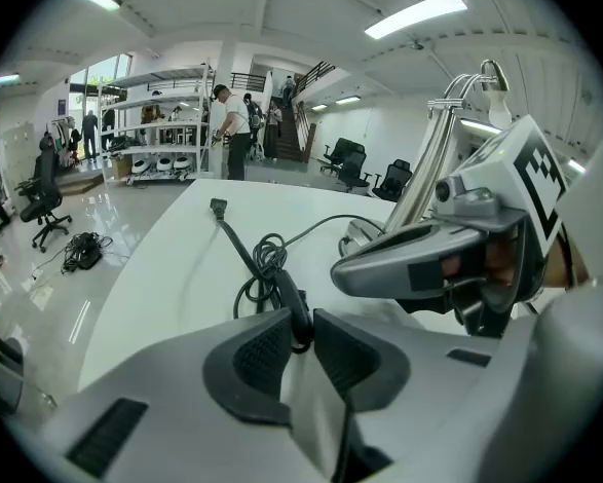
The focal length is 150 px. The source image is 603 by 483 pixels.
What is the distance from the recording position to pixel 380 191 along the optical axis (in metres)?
2.74

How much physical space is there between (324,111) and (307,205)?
6.05 metres

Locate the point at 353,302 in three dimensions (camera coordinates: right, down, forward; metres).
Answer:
(0.056, 0.066, 0.157)

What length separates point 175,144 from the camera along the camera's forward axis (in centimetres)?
201.9

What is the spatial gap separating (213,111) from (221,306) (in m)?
3.09

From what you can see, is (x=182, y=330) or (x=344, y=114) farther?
(x=344, y=114)

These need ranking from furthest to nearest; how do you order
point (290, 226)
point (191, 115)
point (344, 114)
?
point (344, 114), point (191, 115), point (290, 226)

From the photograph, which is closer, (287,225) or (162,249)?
(162,249)

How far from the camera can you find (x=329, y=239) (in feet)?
0.81

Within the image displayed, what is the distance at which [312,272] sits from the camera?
18.1cm

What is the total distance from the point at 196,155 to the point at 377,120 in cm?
392.5

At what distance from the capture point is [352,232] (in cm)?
23.0

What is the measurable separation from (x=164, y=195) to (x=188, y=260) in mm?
2517

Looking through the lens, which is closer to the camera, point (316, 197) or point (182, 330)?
point (182, 330)

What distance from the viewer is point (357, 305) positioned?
0.15 m

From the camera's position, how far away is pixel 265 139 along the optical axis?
134.10 inches

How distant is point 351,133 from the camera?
3.64m

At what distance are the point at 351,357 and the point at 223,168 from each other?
10.757ft

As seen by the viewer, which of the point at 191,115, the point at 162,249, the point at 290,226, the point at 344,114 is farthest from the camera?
the point at 344,114

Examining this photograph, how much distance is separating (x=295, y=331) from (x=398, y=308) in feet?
0.42

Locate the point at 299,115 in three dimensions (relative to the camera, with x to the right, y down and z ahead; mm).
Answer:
(-59, -4078, 4164)

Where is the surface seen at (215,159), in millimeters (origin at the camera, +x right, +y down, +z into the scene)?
(-1514, -1424, 2307)

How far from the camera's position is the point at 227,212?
25.0cm
